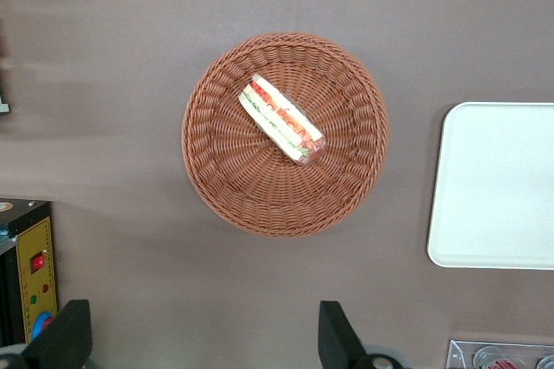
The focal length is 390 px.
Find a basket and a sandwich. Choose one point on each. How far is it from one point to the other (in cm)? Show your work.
Basket: at (234, 177), depth ≈ 61.4 cm
Sandwich: at (281, 119), depth ≈ 50.6 cm
Gap across the image ≈ 9.7 cm
Depth gap = 61.4 - 50.6 = 10.8 cm
Straight-line distance = sqrt(gap across the image^2 + depth gap^2) = sqrt(9.7^2 + 10.8^2) = 14.5 cm
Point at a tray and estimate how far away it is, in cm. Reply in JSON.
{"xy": [499, 188], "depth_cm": 60.8}
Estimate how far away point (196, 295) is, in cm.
68.1
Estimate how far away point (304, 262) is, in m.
0.656
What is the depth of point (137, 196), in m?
0.646
